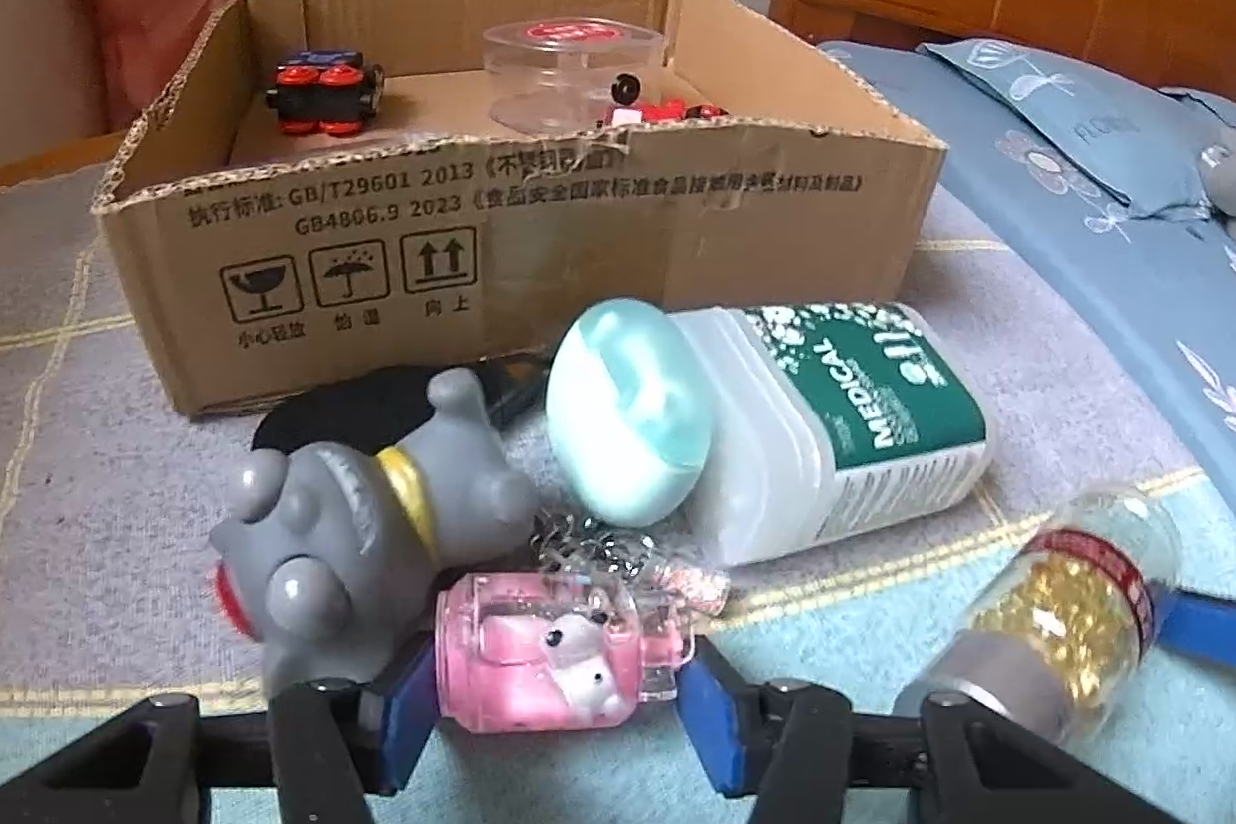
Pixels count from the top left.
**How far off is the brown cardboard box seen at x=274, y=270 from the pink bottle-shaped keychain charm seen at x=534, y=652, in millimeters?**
around 120 mm

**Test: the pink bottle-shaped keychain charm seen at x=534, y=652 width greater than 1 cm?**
yes

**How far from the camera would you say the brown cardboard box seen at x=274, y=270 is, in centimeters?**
around 17.8 cm

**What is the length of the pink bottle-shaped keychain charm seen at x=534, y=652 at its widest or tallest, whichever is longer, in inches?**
around 1.8 in

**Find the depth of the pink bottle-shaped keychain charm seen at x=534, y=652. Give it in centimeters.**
around 12.8 cm

